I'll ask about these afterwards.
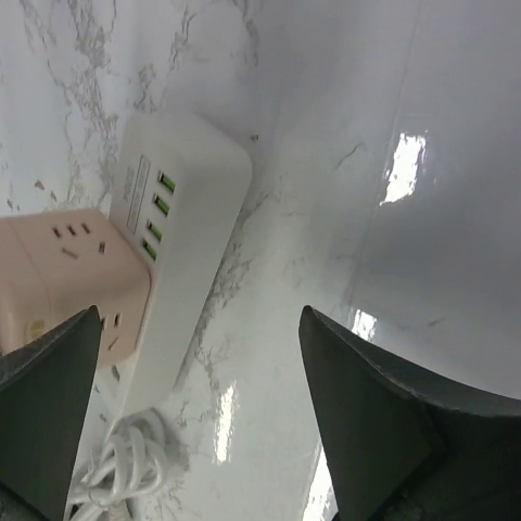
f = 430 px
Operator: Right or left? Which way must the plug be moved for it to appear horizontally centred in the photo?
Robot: right
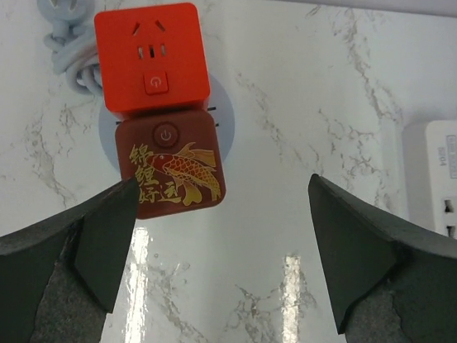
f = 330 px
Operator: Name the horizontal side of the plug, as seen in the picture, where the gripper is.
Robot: right
